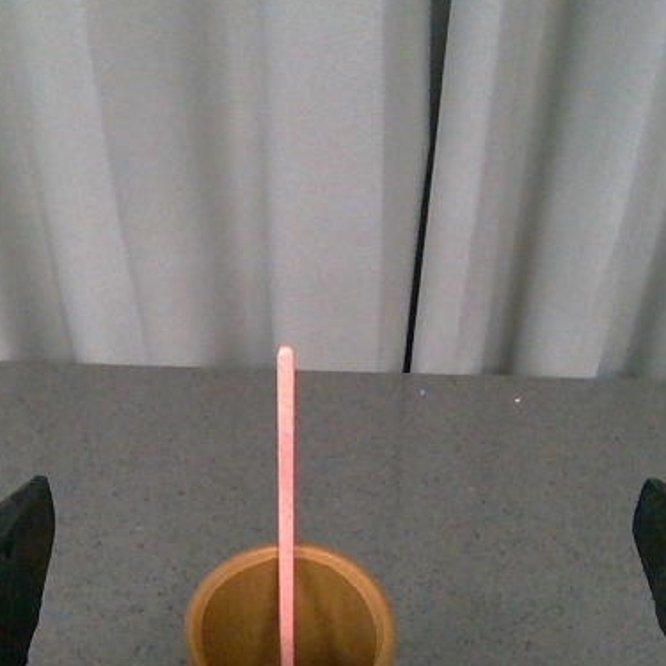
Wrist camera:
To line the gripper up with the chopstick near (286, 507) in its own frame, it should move 0.003m to the left and 0.132m down.
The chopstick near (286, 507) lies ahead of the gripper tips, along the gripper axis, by 0.137m.
